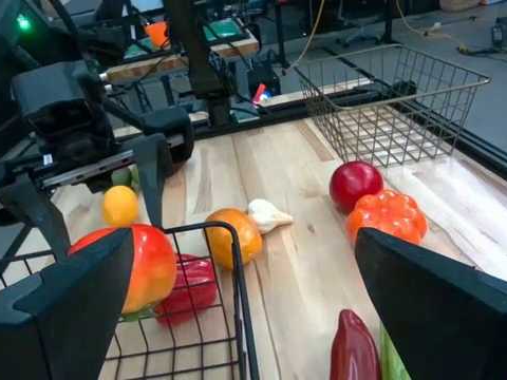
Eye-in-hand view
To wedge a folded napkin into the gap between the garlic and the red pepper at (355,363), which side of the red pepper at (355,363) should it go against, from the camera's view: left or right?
left
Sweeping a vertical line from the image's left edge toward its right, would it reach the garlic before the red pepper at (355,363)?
yes
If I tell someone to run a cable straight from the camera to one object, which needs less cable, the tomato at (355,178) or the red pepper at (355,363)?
the red pepper
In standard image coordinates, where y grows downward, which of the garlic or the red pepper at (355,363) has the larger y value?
the red pepper
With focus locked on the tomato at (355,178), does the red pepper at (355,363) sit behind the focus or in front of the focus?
in front of the focus
